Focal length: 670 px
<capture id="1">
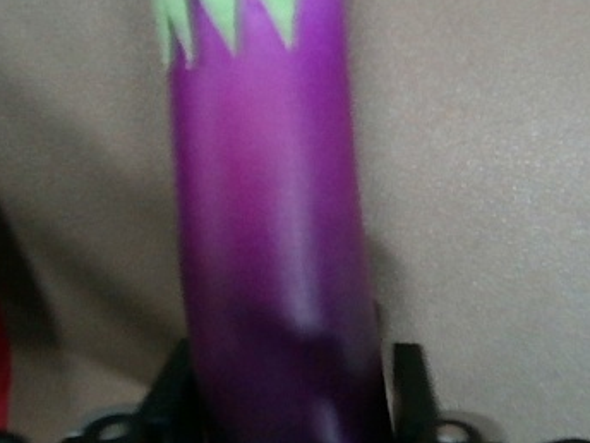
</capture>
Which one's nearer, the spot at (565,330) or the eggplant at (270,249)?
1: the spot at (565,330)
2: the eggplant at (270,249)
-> 2
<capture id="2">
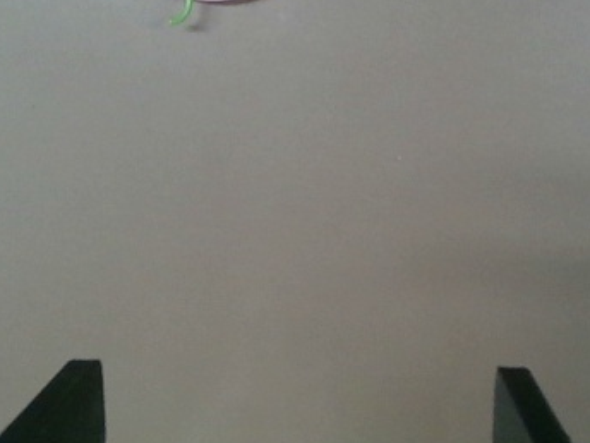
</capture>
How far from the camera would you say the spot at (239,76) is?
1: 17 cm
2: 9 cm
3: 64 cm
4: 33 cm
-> 3
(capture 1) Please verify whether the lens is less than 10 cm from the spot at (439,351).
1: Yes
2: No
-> 2
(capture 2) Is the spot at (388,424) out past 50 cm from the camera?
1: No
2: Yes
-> 2
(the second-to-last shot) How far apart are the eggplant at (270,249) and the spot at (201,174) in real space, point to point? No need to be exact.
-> 2 cm
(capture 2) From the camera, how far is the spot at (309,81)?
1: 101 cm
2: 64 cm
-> 2
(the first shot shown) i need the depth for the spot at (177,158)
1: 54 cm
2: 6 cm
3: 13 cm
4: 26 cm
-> 3
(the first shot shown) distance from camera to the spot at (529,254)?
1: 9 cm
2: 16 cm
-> 2
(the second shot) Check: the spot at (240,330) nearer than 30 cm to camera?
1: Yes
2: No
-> 2
